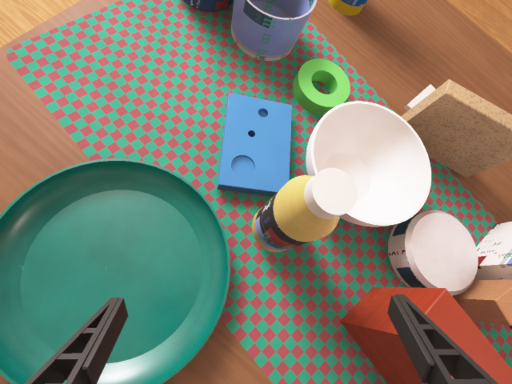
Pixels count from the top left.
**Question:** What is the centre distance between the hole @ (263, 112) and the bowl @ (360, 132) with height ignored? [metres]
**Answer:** 0.116

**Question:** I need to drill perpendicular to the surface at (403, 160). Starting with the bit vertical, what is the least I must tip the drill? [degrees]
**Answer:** 63

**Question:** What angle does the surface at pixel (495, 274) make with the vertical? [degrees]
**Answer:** 0

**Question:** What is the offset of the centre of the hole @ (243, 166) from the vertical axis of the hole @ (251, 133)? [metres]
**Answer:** 0.038

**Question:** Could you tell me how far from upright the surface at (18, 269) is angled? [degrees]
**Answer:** 63

